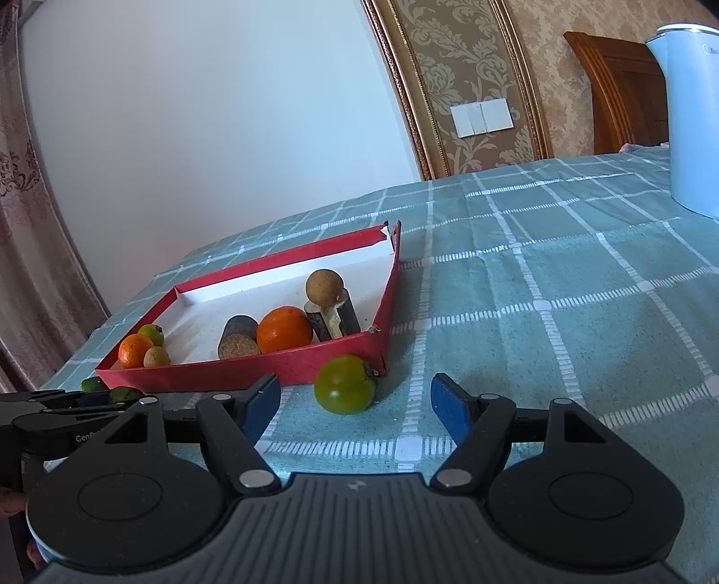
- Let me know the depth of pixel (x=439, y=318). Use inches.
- Approximately 9.4in.
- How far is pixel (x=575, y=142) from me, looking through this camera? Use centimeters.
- Approximately 83.6cm.
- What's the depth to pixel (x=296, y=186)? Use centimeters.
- Approximately 91.8cm.
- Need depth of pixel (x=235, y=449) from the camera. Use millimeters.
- Approximately 65mm.
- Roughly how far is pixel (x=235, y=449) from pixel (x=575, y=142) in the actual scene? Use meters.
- Approximately 1.201m.
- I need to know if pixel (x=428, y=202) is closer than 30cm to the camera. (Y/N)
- N.
